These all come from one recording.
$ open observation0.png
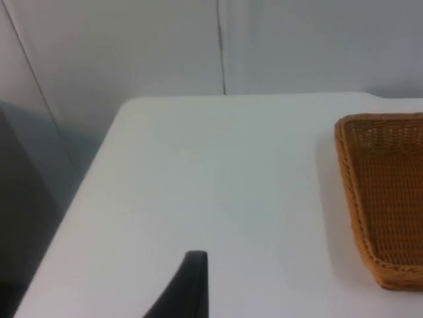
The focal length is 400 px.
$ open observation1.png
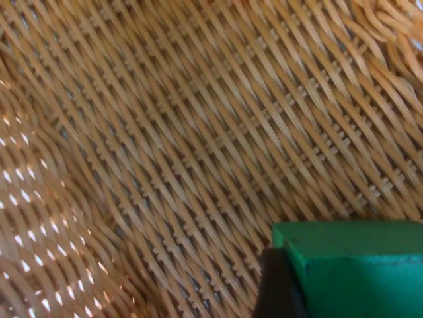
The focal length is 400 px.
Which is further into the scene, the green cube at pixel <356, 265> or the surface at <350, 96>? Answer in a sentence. Between the surface at <350, 96> and the green cube at pixel <356, 265>, the one that lies farther from the camera is the surface at <350, 96>.
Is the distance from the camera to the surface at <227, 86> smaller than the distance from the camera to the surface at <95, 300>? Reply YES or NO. NO
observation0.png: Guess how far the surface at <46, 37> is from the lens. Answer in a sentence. The distance between the lens and the surface at <46, 37> is 77.8 cm.
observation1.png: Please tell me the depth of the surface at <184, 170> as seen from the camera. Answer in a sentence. The camera sees the surface at <184, 170> at a depth of 16.5 cm.
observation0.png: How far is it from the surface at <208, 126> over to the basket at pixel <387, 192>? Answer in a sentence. The actual distance between the surface at <208, 126> and the basket at pixel <387, 192> is close to 32.9 cm.
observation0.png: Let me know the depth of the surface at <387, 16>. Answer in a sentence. The surface at <387, 16> has a depth from the camera of 69.6 cm.
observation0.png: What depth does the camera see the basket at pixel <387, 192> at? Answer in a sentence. In camera coordinates, the basket at pixel <387, 192> has a depth of 57.9 cm.
